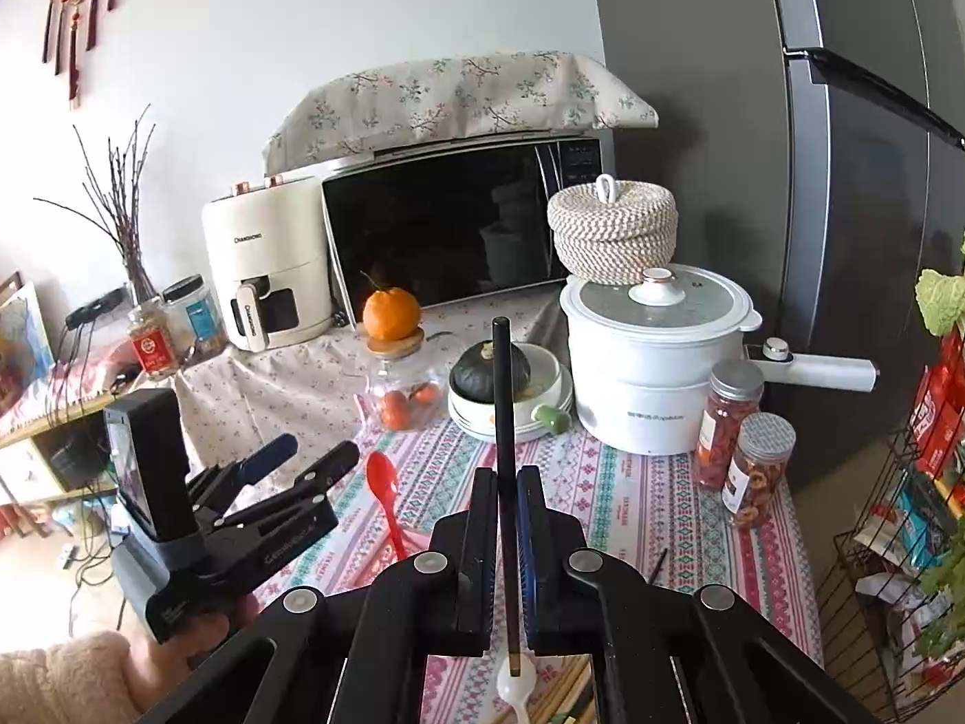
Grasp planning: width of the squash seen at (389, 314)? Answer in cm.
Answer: about 7.9cm
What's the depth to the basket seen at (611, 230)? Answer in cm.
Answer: about 44.3cm
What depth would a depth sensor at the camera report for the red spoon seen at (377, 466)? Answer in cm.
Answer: about 33.8cm
